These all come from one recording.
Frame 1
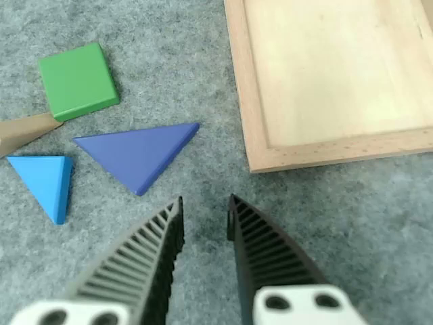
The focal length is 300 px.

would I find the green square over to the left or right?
left
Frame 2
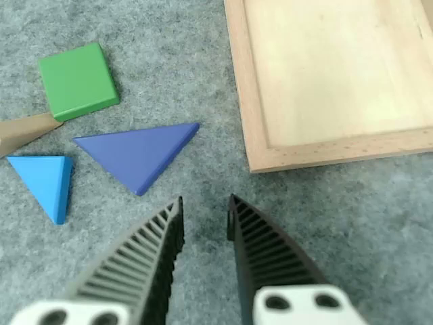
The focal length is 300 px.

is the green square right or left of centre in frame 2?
left
